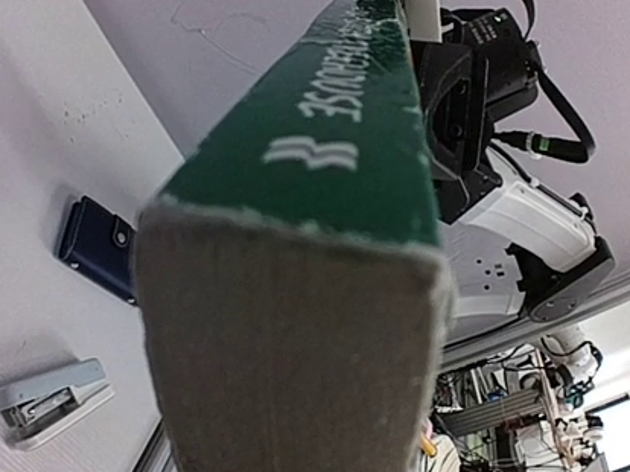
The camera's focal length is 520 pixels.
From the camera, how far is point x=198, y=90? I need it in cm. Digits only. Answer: 67.1
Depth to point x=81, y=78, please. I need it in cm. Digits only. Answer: 55.3
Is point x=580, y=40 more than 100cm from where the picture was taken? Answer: No.
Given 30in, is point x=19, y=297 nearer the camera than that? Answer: Yes.
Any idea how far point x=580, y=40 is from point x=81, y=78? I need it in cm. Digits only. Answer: 60.9
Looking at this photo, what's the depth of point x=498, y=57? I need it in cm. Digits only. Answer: 30.5
